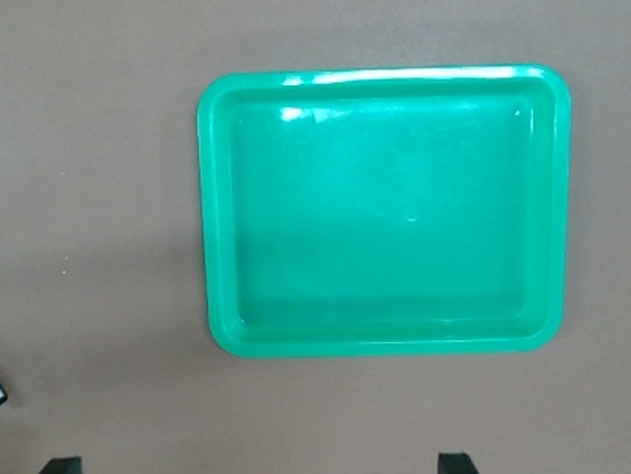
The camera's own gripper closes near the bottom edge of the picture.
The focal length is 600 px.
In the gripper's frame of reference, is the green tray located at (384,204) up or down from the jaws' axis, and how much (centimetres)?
The TCP, moving up or down in the tool frame to center on the green tray located at (384,204), needs to go 5.2 cm up.
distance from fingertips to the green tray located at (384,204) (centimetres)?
Straight-line range from the fingertips to the green tray located at (384,204): 43.1 cm.
